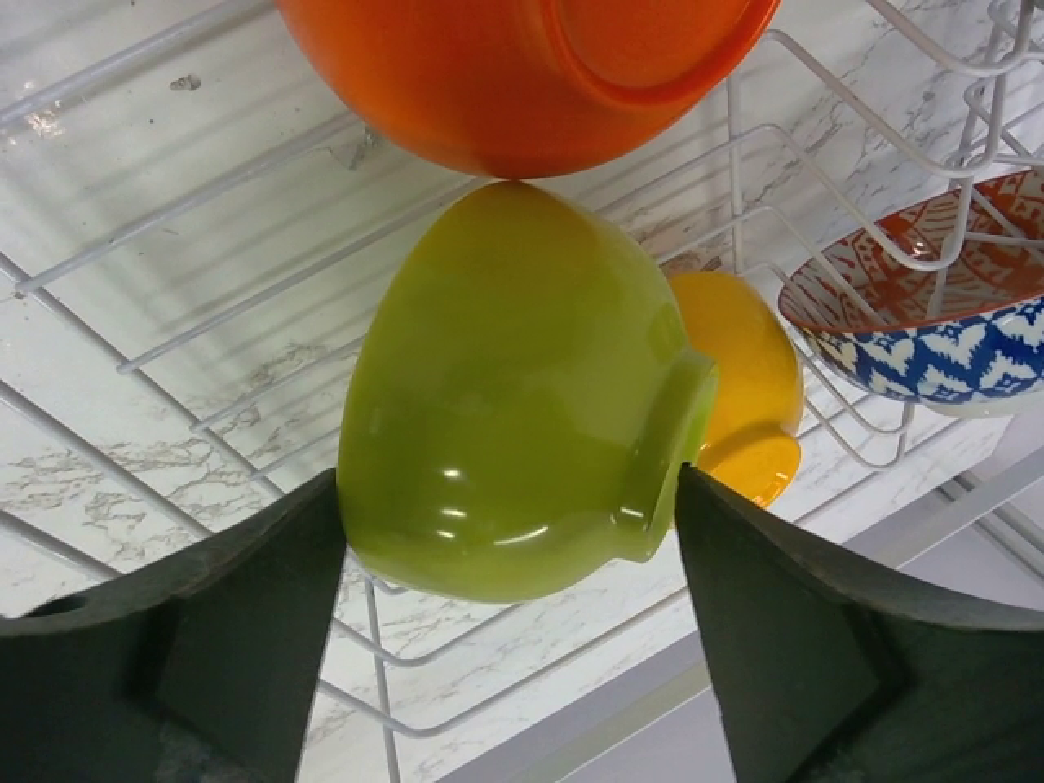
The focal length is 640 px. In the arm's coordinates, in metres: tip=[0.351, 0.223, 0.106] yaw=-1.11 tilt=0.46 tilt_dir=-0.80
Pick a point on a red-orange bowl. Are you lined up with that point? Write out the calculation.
Red-orange bowl: at (506, 66)
Spot straight below the gripper: (510, 481)
Offset right in the image ≈ 0.007 m
Offset up in the image ≈ 0.086 m
Image right, in the arm's axes = (cos(yaw), sin(yaw)) = (cos(-1.11), sin(-1.11)) = (0.445, -0.896)
Image up, in the arm's axes = (-sin(yaw), cos(yaw)) = (0.896, 0.445)
Move = offset right × image right + offset up × image up = 0.007 × (0.445, -0.896) + 0.086 × (0.896, 0.445) = (0.080, 0.032) m
New position = tip + move = (0.351, 0.223) + (0.080, 0.032) = (0.431, 0.255) m
Length of the move = √(0.080² + 0.032²) = 0.086 m
Lined up (within 0.02 m)? 0.086 ≥ 0.02, so no
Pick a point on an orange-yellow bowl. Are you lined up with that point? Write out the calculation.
Orange-yellow bowl: at (743, 384)
Spot straight below the gripper: (510, 481)
Offset right in the image ≈ 0.097 m
Offset up in the image ≈ -0.026 m (as if seen from straight overhead; perspective puts the point's pixel above the landing spot)
Image right, in the arm's axes = (cos(yaw), sin(yaw)) = (cos(-1.11), sin(-1.11)) = (0.445, -0.896)
Image up, in the arm's axes = (-sin(yaw), cos(yaw)) = (0.896, 0.445)
Move = offset right × image right + offset up × image up = 0.097 × (0.445, -0.896) + (-0.026) × (0.896, 0.445) = (0.020, -0.098) m
New position = tip + move = (0.351, 0.223) + (0.020, -0.098) = (0.371, 0.125) m
Length of the move = √(0.020² + (-0.098)²) = 0.100 m
Lined up (within 0.02 m)? 0.100 ≥ 0.02, so no
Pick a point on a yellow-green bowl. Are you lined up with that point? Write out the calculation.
Yellow-green bowl: at (506, 392)
Spot straight below the gripper: (510, 481)
Offset right in the image ≈ -0.005 m
Offset up in the image ≈ 0.038 m
Image right, in the arm's axes = (cos(yaw), sin(yaw)) = (cos(-1.11), sin(-1.11)) = (0.445, -0.896)
Image up, in the arm's axes = (-sin(yaw), cos(yaw)) = (0.896, 0.445)
Move = offset right × image right + offset up × image up = -0.005 × (0.445, -0.896) + 0.038 × (0.896, 0.445) = (0.032, 0.021) m
New position = tip + move = (0.351, 0.223) + (0.032, 0.021) = (0.383, 0.244) m
Length of the move = √(0.032² + 0.021²) = 0.038 m
Lined up (within 0.02 m)? 0.038 ≥ 0.02, so no
